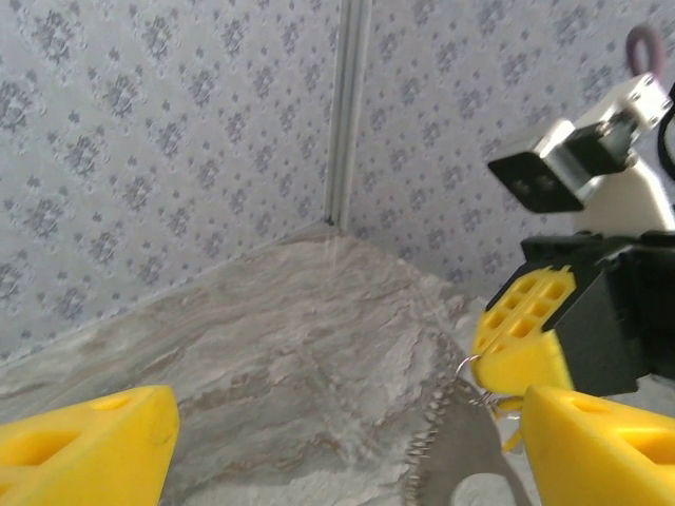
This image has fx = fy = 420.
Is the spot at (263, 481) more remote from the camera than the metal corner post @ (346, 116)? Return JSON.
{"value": false}
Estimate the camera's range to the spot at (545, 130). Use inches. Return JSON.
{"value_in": 7.4}
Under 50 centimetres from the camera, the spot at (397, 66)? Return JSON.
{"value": false}
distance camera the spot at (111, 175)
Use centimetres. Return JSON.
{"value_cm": 53.5}
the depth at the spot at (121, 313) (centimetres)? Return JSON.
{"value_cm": 60.2}
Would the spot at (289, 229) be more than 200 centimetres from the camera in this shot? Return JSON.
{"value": false}
